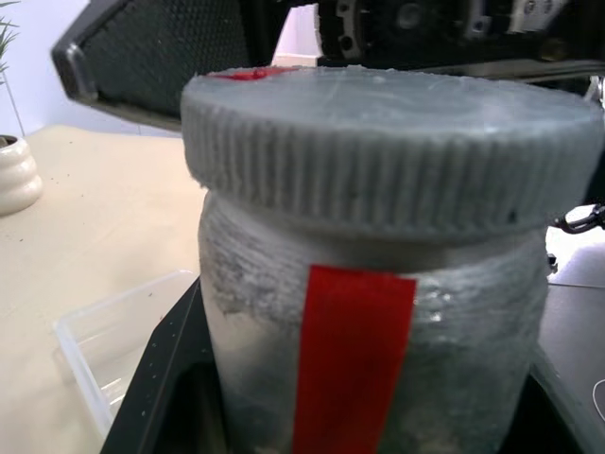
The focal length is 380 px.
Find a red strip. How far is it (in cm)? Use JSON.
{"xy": [357, 311], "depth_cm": 5.5}
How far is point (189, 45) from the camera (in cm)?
7.4
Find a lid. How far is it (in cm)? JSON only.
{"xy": [357, 150], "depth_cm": 4.7}
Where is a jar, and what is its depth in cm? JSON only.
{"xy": [425, 180], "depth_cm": 4.8}
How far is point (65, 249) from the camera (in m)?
0.434
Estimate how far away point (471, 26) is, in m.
0.092
